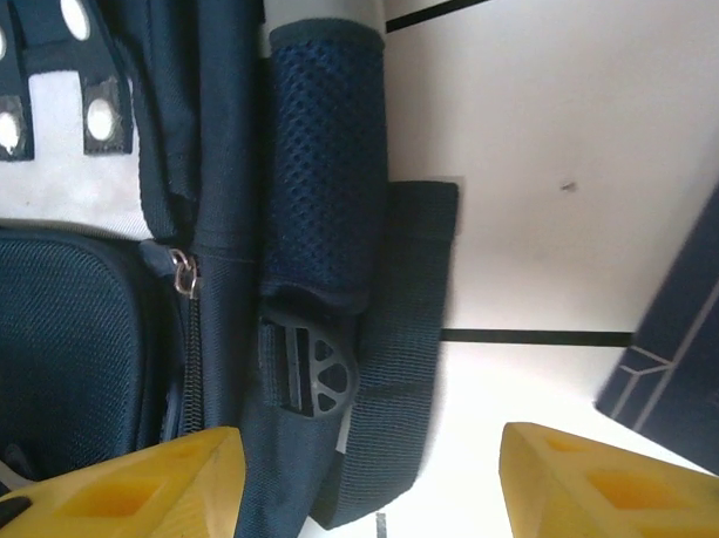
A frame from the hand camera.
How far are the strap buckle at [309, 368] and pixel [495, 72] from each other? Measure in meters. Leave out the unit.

0.100

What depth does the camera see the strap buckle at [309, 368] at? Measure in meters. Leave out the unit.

0.126

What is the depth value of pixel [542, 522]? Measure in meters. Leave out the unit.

0.072

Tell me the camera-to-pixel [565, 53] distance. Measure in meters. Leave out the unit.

0.125

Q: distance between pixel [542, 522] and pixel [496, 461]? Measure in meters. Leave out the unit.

0.066

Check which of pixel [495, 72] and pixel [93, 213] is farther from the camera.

pixel [93, 213]

